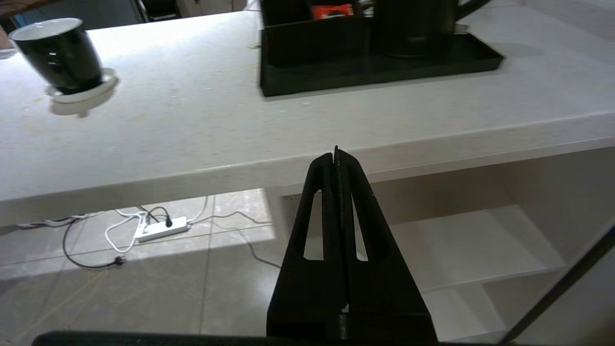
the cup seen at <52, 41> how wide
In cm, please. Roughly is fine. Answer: ~9 centimetres
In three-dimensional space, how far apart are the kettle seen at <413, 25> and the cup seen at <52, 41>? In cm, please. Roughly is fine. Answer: ~51 centimetres
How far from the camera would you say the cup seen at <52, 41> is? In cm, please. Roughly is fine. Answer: ~41 centimetres
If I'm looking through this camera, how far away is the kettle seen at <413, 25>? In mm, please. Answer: ~458 millimetres
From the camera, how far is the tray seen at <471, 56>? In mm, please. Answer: ~468 millimetres
